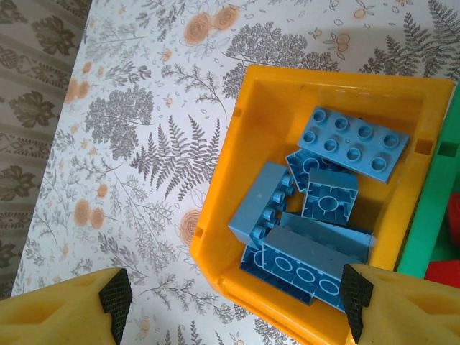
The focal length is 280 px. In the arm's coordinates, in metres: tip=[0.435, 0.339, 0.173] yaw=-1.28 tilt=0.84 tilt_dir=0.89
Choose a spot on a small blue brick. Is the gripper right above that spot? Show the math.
Small blue brick: pixel (363, 146)
Where the gripper would land: (317, 257)
Error right in the image ~ 0.033 m
Error up in the image ~ 0.067 m
Image right, in the arm's axes = (cos(yaw), sin(yaw)) = (cos(-1.28), sin(-1.28)) = (0.287, -0.958)
Image up, in the arm's axes = (-sin(yaw), cos(yaw)) = (0.958, 0.287)
Move = error right * image right + error up * image up = 0.033 * (0.287, -0.958) + 0.067 * (0.958, 0.287) = (0.074, -0.012) m
Goal = tip + move = (0.435, 0.339) + (0.074, -0.012) = (0.509, 0.327) m
Distance to move = sqrt(0.074**2 + (-0.012)**2) = 0.075 m
Lined up (within 0.02 m)? 0.075 >= 0.02, so no
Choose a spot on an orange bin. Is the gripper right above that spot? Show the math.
Orange bin: pixel (278, 98)
Where the gripper would land: (317, 257)
Error right in the image ~ -0.019 m
Error up in the image ~ 0.113 m
Image right, in the arm's axes = (cos(yaw), sin(yaw)) = (cos(-1.28), sin(-1.28)) = (0.287, -0.958)
Image up, in the arm's axes = (-sin(yaw), cos(yaw)) = (0.958, 0.287)
Move = error right * image right + error up * image up = -0.019 * (0.287, -0.958) + 0.113 * (0.958, 0.287) = (0.103, 0.051) m
Goal = tip + move = (0.435, 0.339) + (0.103, 0.051) = (0.538, 0.390) m
Distance to move = sqrt(0.103**2 + 0.051**2) = 0.115 m
Lined up (within 0.02 m)? 0.115 >= 0.02, so no
